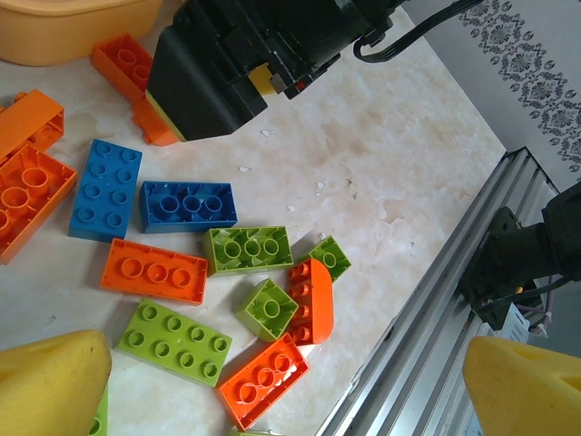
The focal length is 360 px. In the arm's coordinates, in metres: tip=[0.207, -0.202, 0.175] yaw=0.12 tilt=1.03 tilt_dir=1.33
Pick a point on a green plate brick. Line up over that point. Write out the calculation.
Green plate brick: at (172, 341)
Spot straight below the gripper: (151, 380)
Offset right in the picture: about 0.005 m
Offset up in the picture: about 0.022 m
Picture right, in the arm's axes = (cos(yaw), sin(yaw)) = (cos(0.12), sin(0.12)) = (0.993, 0.120)
Picture up, in the arm's axes = (-sin(yaw), cos(yaw)) = (-0.120, 0.993)
Move = offset right * picture right + offset up * picture up = 0.005 * (0.993, 0.120) + 0.022 * (-0.120, 0.993) = (0.002, 0.022) m
New position = tip + move = (0.207, -0.202) + (0.002, 0.022) = (0.209, -0.180) m
Length of the move = sqrt(0.002^2 + 0.022^2) = 0.022 m
Lined up to begin with (within 0.02 m)? 0.022 >= 0.02, so no
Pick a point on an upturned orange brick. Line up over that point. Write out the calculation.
Upturned orange brick: at (263, 380)
Spot straight below the gripper: (151, 380)
Offset right in the picture: about 0.073 m
Offset up in the picture: about 0.002 m
Picture right, in the arm's axes = (cos(yaw), sin(yaw)) = (cos(0.12), sin(0.12)) = (0.993, 0.120)
Picture up, in the arm's axes = (-sin(yaw), cos(yaw)) = (-0.120, 0.993)
Move = offset right * picture right + offset up * picture up = 0.073 * (0.993, 0.120) + 0.002 * (-0.120, 0.993) = (0.072, 0.011) m
New position = tip + move = (0.207, -0.202) + (0.072, 0.011) = (0.279, -0.191) m
Length of the move = sqrt(0.072^2 + 0.011^2) = 0.073 m
Lined up to begin with (within 0.02 m)? 0.073 >= 0.02, so no
